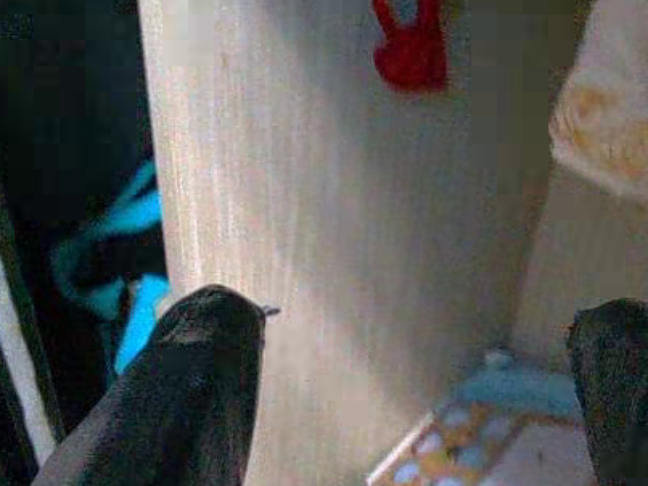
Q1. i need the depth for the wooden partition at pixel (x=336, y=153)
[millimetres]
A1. 422mm

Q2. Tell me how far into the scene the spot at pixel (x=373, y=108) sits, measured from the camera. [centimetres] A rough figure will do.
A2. 42cm

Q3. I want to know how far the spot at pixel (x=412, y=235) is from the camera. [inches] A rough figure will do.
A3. 20in

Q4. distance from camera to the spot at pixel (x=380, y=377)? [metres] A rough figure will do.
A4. 0.57m

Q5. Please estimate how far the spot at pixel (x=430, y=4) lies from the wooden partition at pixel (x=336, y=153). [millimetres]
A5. 105mm

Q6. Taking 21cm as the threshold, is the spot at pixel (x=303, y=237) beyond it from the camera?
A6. Yep

